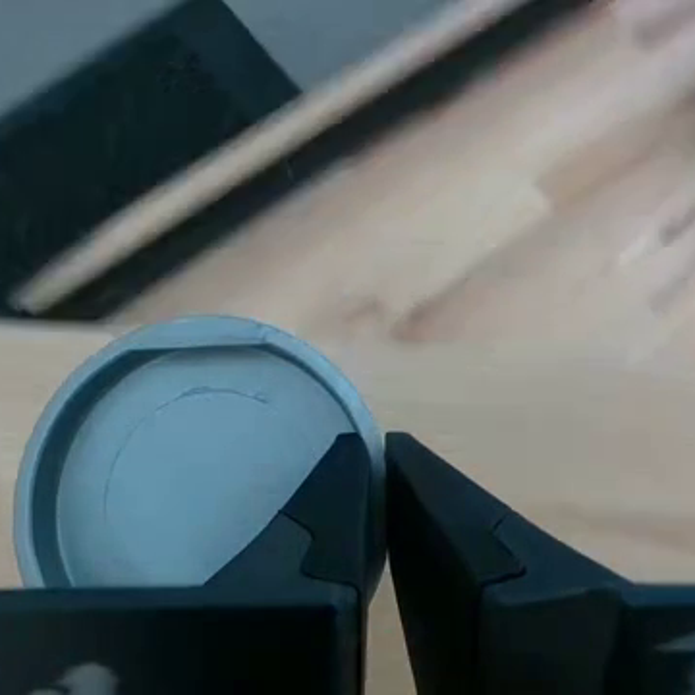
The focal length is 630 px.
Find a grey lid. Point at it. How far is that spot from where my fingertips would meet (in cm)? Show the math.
Where the fingertips would meet: pixel (374, 463), depth ≈ 11.0 cm
Grey lid: pixel (192, 423), depth ≈ 11.5 cm
Forward = object depth - fingertip depth = 11.5 - 11.0 = 0.5 cm
Right of the fingertips ≈ -3.3 cm
Down from the fingertips ≈ -0.6 cm
Distance = sqrt(forward^2 + right^2 + down^2) = sqrt(0.5^2 + (-3.3)^2 + (-0.6)^2) = 3.4 cm
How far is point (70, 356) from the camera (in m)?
0.201
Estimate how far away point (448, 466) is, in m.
0.091
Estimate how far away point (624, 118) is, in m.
0.384
